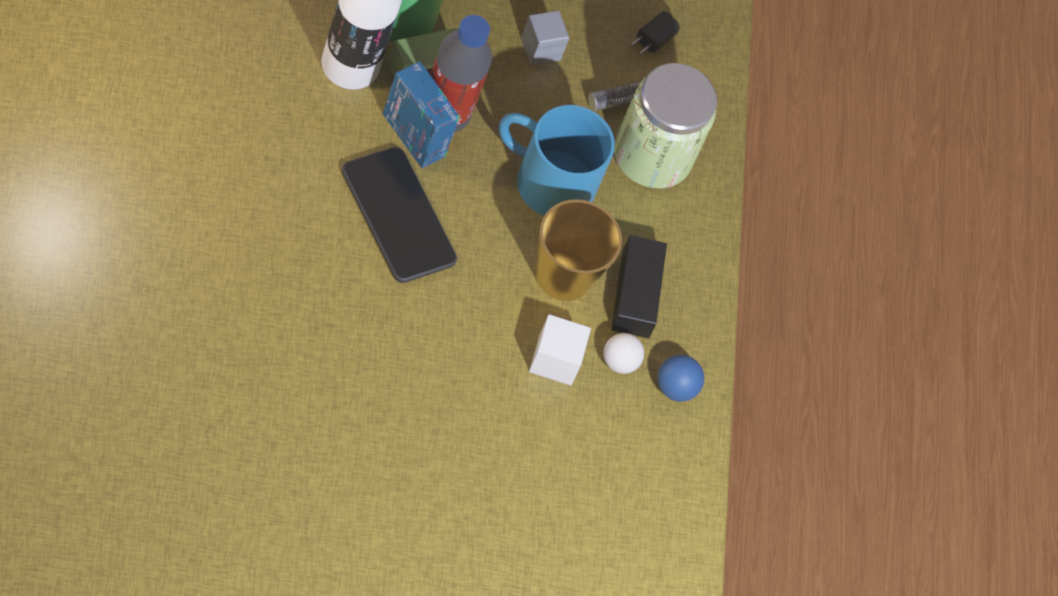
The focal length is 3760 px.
How far is the cup at <575, 248> from where the picture was taken? ~3.77 m.
How far is the block at <545, 38> from where the picture was taken? ~3.83 m.
How far is the box at <639, 287> from where the picture was taken? ~3.73 m.
